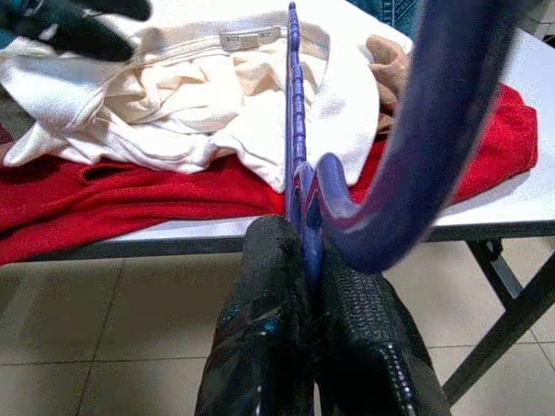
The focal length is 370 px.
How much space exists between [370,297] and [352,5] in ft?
1.125

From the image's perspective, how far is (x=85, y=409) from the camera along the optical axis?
32.00 inches

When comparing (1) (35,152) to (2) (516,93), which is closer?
(1) (35,152)

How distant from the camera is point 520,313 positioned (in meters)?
0.444

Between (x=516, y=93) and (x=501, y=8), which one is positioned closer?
(x=501, y=8)

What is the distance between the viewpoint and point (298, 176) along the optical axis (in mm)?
106

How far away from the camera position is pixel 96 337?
0.926 metres

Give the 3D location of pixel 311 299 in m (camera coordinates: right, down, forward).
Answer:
(0.006, 0.018, 0.071)

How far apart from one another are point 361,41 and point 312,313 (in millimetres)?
284

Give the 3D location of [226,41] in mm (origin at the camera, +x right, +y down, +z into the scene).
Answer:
(-38, -123, 276)

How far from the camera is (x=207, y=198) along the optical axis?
0.767ft

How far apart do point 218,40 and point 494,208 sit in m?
0.230

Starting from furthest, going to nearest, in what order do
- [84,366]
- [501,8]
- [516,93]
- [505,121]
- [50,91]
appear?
[84,366] > [516,93] > [505,121] > [50,91] > [501,8]

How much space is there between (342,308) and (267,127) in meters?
0.206

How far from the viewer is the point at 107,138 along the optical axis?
0.244m

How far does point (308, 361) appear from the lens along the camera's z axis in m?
0.061

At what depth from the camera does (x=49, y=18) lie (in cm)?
19.2

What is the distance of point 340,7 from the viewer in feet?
1.078

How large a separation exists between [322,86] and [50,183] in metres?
0.185

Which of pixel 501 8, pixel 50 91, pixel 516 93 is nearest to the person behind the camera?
pixel 501 8

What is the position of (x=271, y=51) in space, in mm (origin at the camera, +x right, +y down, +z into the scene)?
(-5, -117, 279)

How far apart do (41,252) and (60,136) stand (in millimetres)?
77
